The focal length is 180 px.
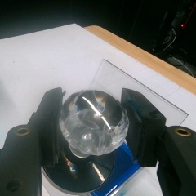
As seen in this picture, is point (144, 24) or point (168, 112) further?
point (144, 24)

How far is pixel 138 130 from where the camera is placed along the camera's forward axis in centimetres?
8.2

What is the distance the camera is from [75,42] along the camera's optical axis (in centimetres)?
49.9

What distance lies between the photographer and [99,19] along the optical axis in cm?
150.1

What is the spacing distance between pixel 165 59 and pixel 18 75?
1843 millimetres

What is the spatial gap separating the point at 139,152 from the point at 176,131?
19 millimetres

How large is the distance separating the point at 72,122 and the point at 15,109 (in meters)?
0.240

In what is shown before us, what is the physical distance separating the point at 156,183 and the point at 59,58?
0.328m

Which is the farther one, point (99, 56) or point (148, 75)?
point (99, 56)

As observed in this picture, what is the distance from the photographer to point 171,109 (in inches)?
8.72

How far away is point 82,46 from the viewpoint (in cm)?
49.1

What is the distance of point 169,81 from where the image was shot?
1.382 feet

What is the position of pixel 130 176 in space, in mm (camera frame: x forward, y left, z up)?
(224, -40, -96)

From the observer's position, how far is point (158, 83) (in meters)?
0.408

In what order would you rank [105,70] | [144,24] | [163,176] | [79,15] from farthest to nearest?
[144,24]
[79,15]
[105,70]
[163,176]

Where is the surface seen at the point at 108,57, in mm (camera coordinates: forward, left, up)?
(461, -25, 104)

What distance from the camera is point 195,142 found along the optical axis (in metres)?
0.068
